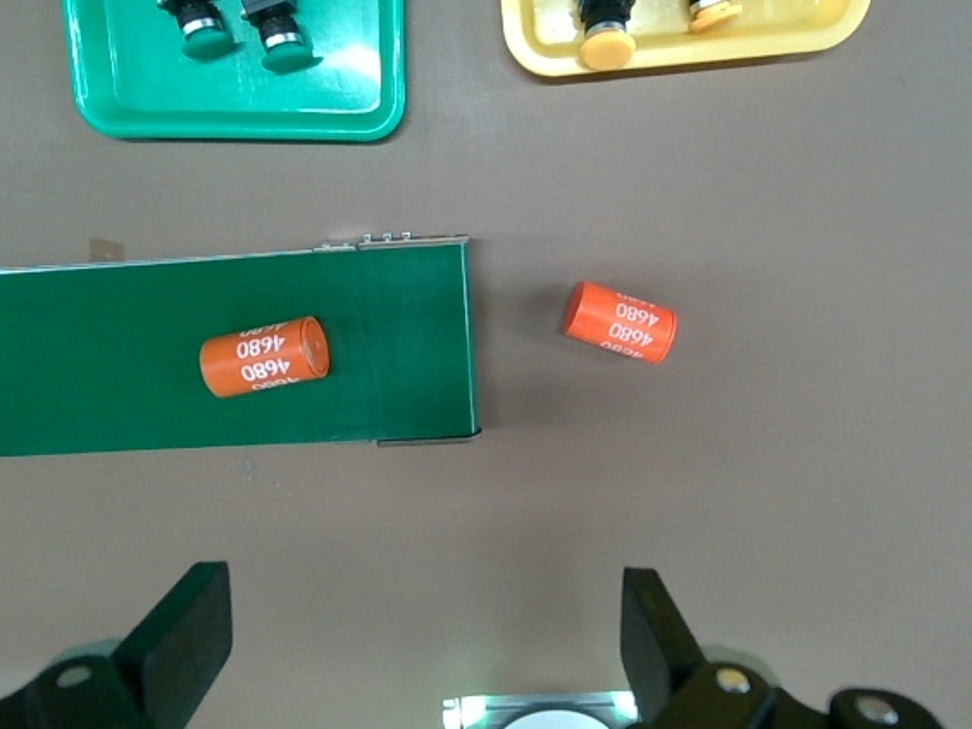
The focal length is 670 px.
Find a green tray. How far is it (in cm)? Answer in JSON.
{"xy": [137, 87], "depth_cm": 52.5}
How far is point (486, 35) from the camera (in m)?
0.51
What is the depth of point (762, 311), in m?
0.56
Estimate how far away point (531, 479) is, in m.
0.61
